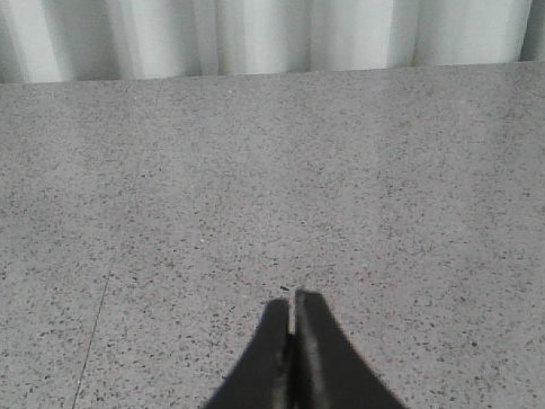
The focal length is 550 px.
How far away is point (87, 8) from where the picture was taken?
2.105 ft

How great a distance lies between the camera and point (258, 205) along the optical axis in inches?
18.23

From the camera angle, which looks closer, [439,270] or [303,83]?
[439,270]

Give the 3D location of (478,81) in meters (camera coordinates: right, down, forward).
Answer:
(0.241, -0.144, 0.644)

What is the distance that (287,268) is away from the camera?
1.321 ft

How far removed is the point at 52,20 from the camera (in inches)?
24.45

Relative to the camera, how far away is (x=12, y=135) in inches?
22.15

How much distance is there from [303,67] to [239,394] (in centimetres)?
64.5

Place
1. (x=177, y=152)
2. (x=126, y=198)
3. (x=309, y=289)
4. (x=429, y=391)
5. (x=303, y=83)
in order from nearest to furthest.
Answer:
(x=429, y=391)
(x=309, y=289)
(x=126, y=198)
(x=177, y=152)
(x=303, y=83)

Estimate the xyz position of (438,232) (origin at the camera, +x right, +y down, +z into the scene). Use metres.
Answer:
(0.129, 0.022, 0.431)

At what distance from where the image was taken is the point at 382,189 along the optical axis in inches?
18.77

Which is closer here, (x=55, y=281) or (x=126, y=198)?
(x=55, y=281)

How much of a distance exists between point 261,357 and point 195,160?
1.452 ft

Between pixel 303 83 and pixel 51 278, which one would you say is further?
pixel 303 83

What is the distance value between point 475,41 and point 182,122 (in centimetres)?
37.5

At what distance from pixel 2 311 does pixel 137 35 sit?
1.256 ft

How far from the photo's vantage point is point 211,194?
0.48 meters

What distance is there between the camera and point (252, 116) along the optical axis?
58.6 cm

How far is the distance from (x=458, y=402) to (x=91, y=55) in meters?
0.56

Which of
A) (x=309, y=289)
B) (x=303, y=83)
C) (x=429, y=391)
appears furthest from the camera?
(x=303, y=83)

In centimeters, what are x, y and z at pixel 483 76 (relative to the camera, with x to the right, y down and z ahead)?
(25.2, -15.3, 65.5)

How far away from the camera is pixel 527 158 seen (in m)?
0.51

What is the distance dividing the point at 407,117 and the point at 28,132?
38.7 cm
